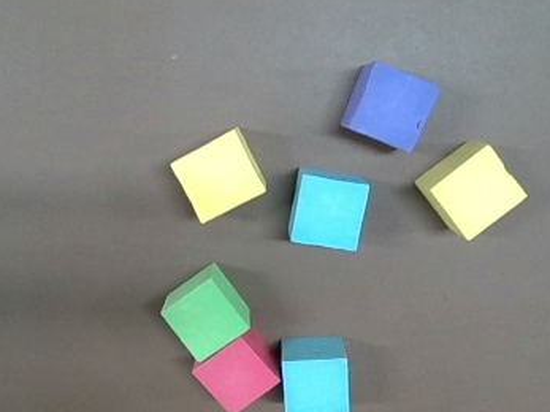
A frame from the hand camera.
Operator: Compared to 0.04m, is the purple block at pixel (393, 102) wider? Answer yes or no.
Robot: yes
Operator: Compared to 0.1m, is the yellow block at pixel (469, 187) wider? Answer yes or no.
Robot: no
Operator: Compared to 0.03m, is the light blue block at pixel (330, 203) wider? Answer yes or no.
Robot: yes
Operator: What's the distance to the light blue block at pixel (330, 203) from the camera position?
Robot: 53.2cm
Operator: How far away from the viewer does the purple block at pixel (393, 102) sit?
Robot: 50.8cm
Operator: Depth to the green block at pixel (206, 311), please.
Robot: 55.0cm
